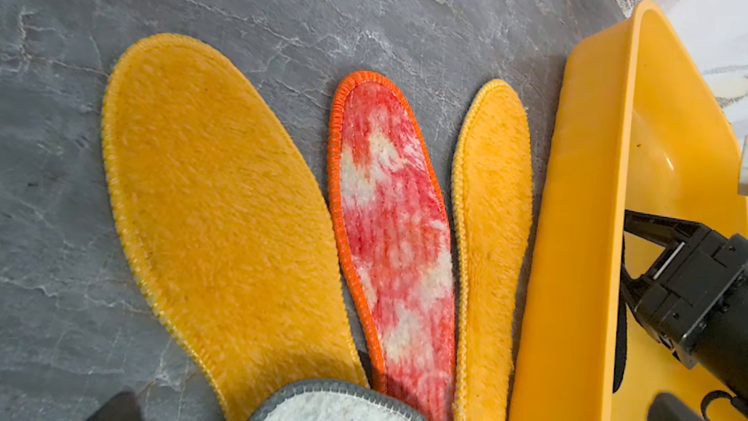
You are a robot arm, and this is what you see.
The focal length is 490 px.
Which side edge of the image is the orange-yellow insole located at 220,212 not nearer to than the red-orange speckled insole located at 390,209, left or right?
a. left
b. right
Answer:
b
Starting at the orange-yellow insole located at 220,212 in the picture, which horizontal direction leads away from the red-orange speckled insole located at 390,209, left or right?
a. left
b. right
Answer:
a
